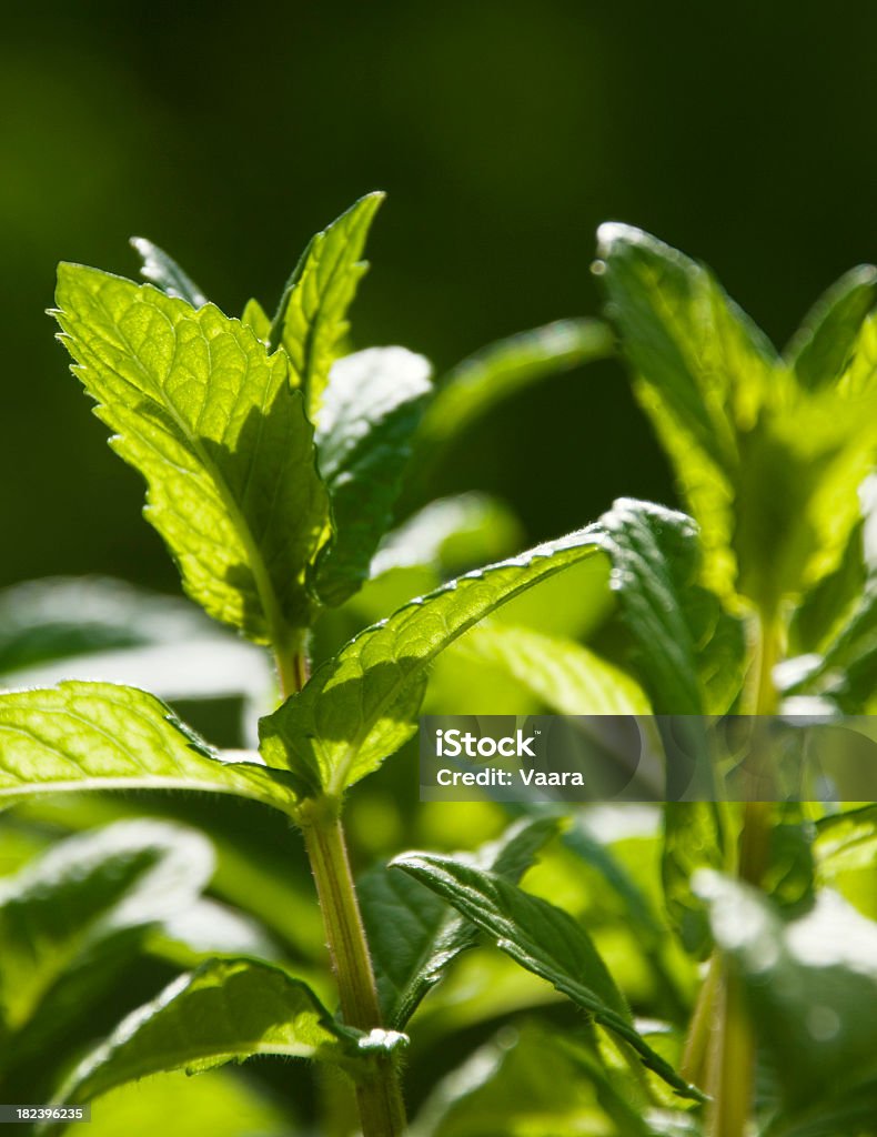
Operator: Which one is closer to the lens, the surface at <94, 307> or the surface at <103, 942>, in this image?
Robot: The surface at <94, 307>.
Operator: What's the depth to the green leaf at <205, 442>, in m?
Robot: 0.207m.
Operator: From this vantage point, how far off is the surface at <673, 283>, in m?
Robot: 0.234m.
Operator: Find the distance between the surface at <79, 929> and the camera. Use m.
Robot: 0.266m.
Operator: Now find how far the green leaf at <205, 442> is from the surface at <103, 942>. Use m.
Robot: 0.083m.
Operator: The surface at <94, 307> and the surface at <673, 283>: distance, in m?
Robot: 0.072m.
